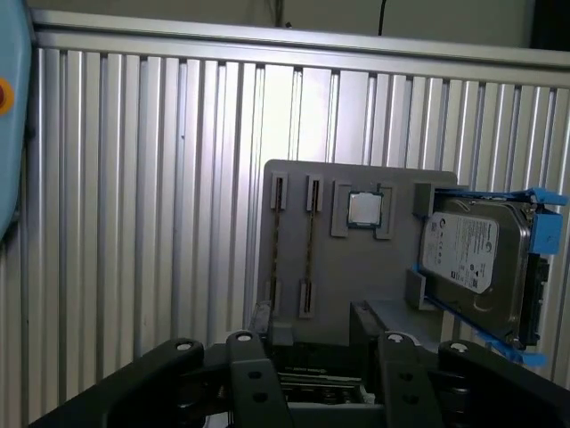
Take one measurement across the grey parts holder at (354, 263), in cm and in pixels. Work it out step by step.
Physical size ≈ 16.8 cm
Edge pixels: (259, 248), (417, 259)
Size in the image = √((417 - 259)² + (259 - 248)²) = 158 px
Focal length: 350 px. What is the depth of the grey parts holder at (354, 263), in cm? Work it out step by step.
Distance from the camera = focal length · physical size / size in the image = 350 · 16.8 / 158 = 37.2 cm
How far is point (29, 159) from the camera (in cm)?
35.8
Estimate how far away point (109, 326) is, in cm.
37.9
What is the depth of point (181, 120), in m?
0.361
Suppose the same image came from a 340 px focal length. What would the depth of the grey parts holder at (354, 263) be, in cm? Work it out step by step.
Distance from the camera = focal length · physical size / size in the image = 340 · 16.8 / 158 = 36.2 cm
